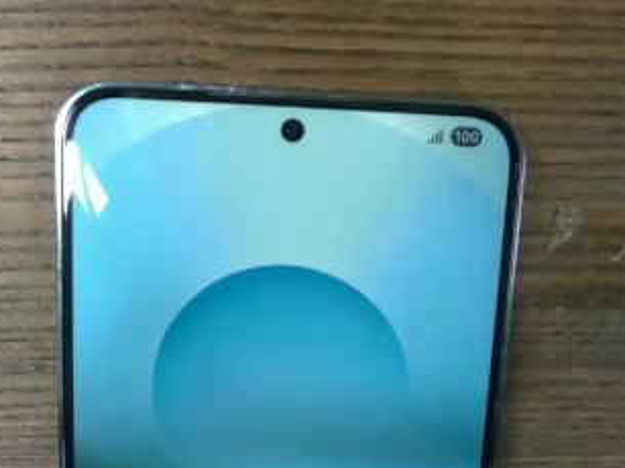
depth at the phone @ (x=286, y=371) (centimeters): 10.9
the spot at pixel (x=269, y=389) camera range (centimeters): 10.9
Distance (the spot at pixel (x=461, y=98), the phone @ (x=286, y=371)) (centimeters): 5.3
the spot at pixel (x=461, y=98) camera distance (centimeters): 10.8
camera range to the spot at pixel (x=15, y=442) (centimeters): 11.2
